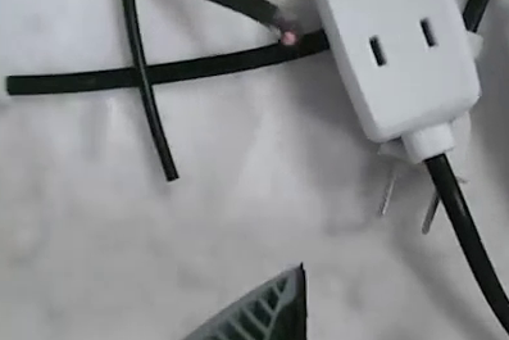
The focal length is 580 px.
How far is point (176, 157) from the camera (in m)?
0.156
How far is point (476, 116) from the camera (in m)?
0.158
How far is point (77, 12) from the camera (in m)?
0.154
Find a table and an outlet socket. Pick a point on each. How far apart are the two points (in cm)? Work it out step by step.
Table: pixel (98, 257), depth ≈ 15.7 cm
Outlet socket: pixel (391, 25), depth ≈ 13.1 cm
Difference across the image ≈ 9.5 cm
Depth difference = 15.7 − 13.1 = 2.6 cm
Straight-line distance = √(difference across the image² + depth difference²) = √(9.5² + 2.6²) = 9.8 cm
